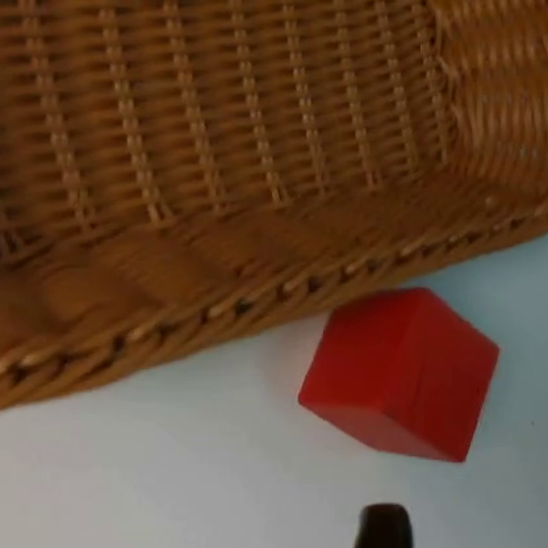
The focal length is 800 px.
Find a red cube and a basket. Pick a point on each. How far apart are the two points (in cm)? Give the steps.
Red cube: pixel (401, 371), depth ≈ 29.0 cm
Basket: pixel (164, 180), depth ≈ 28.6 cm
Offset across the image ≈ 10.8 cm
Depth offset = 29.0 - 28.6 = 0.4 cm
Straight-line distance = √(offset across the image² + depth offset²) = √(10.8² + 0.4²) = 10.8 cm
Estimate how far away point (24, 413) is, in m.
0.257
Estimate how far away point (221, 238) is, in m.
0.272
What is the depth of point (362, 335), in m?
0.312
